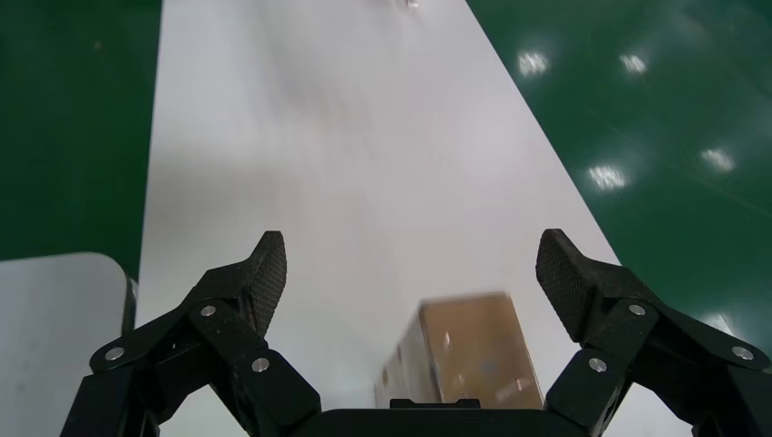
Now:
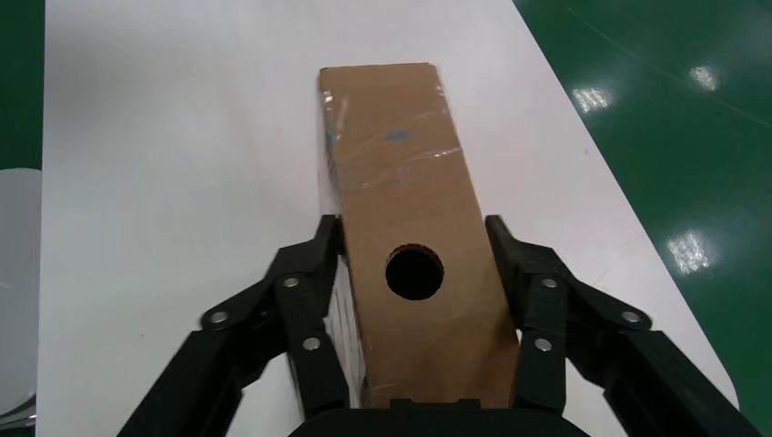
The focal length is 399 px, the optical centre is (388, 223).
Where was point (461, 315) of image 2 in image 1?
out of view
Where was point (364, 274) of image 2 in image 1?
out of view
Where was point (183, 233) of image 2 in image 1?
hidden
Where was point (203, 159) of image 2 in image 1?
hidden
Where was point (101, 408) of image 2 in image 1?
out of view
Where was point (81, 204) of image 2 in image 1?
hidden
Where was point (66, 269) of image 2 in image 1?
hidden
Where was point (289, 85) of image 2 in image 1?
[349, 224]
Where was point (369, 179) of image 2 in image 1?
hidden
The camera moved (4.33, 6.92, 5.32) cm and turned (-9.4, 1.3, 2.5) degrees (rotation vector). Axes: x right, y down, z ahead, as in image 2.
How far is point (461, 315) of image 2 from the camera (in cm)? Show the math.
Same point in image 1: out of view, so can't triangulate
Estimated depth ~ 12.7 cm
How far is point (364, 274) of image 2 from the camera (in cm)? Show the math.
Same point in image 1: out of view, so can't triangulate
Estimated depth ~ 12.9 cm
